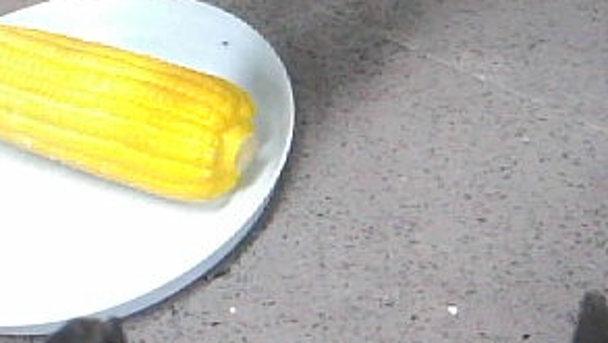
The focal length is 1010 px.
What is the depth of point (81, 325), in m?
0.110
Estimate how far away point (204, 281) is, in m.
0.384
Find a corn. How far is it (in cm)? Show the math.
Position in the image: (148, 123)
Edge pixels: (38, 153), (74, 38)
Size in the image = sqrt((74 - 38)**2 + (153 - 38)**2) = 121 px
Actual size ~ 4.8 cm
Distance = focal length * actual size / size in the image = 1010 * 4.8 / 121 = 40.1 cm
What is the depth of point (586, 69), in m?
0.441
